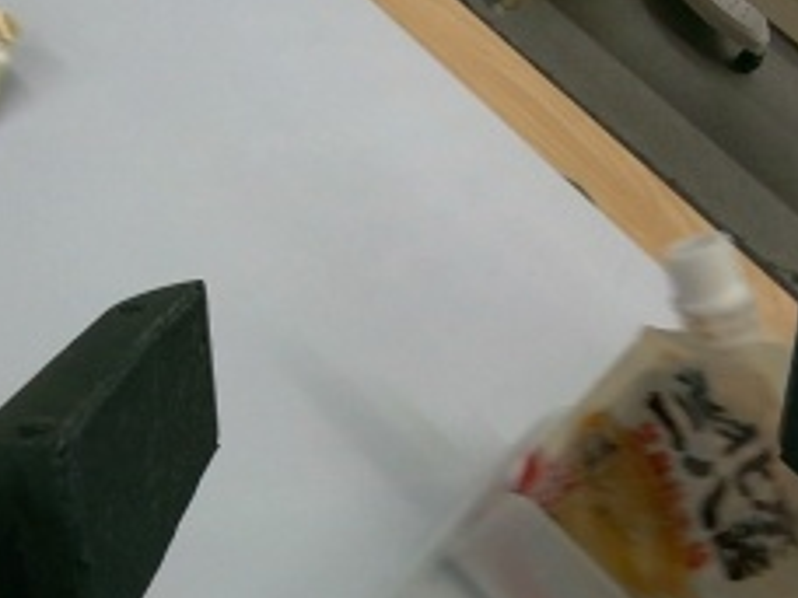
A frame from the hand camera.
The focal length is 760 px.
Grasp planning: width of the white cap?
0.018 metres.
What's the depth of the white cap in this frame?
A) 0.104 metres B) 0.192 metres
B
